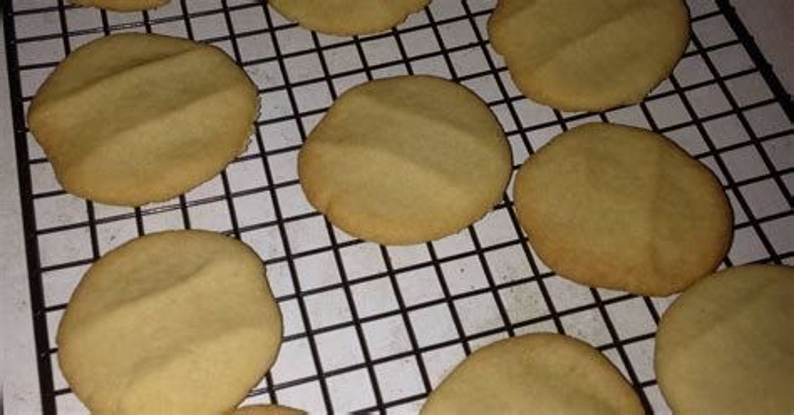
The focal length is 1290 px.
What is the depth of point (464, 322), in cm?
40.2
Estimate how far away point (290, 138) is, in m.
0.43
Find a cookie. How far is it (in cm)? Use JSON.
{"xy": [143, 117], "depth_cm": 41.6}
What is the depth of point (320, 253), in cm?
40.9
